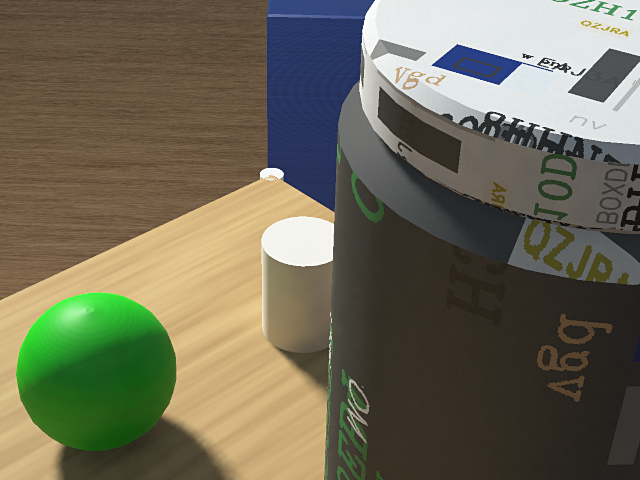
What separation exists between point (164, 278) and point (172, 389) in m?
0.07

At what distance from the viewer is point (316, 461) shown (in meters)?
0.28

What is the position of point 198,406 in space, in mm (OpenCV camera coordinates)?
(-33, 45, 296)

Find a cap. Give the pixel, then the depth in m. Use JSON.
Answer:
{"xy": [297, 283], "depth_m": 0.300}

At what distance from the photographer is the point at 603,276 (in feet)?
0.52

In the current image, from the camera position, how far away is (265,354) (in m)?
0.31

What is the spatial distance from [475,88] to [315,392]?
15.5cm

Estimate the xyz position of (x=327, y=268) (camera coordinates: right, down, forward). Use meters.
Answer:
(0.002, 0.008, 0.299)

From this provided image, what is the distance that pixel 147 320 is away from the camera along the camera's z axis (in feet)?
0.89

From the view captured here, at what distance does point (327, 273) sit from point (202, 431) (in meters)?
0.05

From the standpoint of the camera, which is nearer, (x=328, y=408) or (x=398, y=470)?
(x=398, y=470)

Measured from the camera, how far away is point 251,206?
0.38 meters

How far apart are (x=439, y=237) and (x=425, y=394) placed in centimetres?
3.2

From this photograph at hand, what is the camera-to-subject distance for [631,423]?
0.17 meters

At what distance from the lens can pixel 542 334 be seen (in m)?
0.17

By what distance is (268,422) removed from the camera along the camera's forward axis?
292mm

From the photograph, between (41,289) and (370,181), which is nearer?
(370,181)

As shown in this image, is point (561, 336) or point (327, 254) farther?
point (327, 254)
